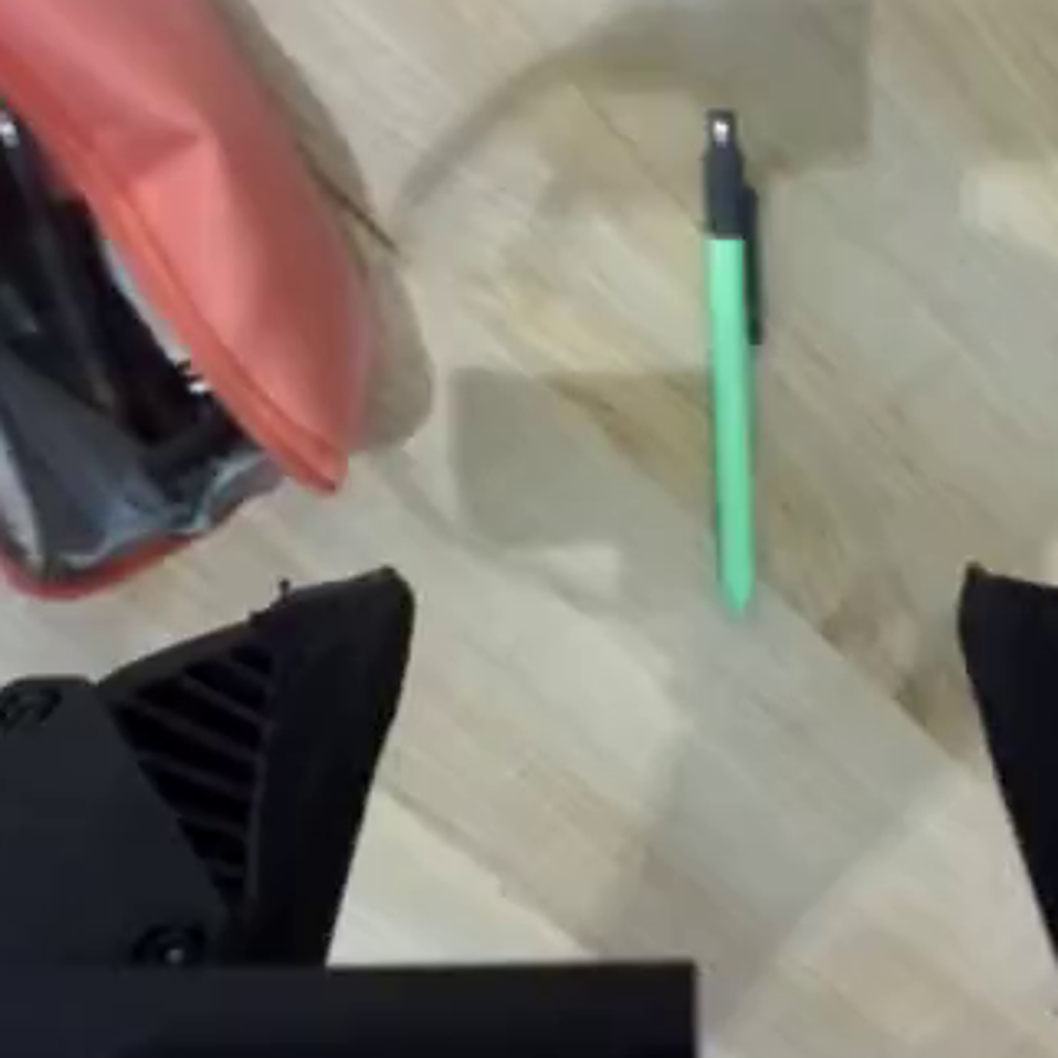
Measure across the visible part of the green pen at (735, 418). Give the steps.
Real size ≈ 14.3 cm
Edges: (726, 112), (742, 612)
Apparent size = sqrt((742 - 726)^2 + (612 - 112)^2) = 500 px
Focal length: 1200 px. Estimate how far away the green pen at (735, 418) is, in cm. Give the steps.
Depth = focal length * real size / apparent size = 1200 * 14.3 / 500 = 34.3 cm
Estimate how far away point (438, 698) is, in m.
0.378
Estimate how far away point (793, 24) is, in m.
0.316
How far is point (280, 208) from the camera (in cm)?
27.3
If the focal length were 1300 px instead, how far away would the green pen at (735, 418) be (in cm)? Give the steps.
Depth = focal length * real size / apparent size = 1300 * 14.3 / 500 = 37.2 cm
